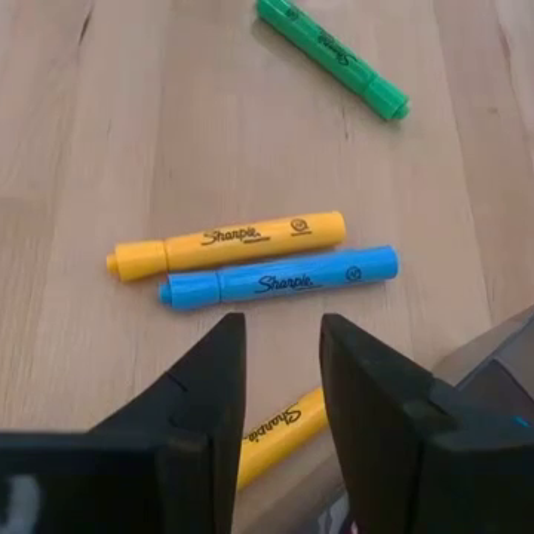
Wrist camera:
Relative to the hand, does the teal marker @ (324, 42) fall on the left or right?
right
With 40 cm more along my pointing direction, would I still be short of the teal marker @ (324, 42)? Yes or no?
No
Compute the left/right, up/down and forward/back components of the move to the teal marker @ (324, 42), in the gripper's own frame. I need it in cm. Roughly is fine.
4 to the right, 8 up, 23 forward
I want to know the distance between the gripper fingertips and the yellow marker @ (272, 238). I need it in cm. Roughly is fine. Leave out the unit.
14
